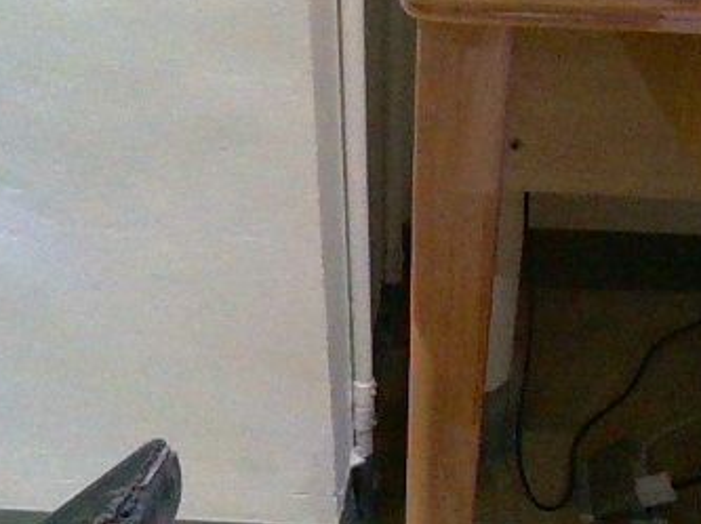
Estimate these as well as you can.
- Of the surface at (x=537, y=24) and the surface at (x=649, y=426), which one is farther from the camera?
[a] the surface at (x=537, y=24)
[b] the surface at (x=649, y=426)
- [b] the surface at (x=649, y=426)
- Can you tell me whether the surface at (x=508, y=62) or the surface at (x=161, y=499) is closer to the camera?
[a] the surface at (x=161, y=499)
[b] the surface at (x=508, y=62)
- [a] the surface at (x=161, y=499)
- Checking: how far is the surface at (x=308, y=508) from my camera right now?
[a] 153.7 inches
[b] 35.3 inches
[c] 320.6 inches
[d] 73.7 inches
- [b] 35.3 inches
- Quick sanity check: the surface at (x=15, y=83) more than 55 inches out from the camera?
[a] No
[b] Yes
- [a] No
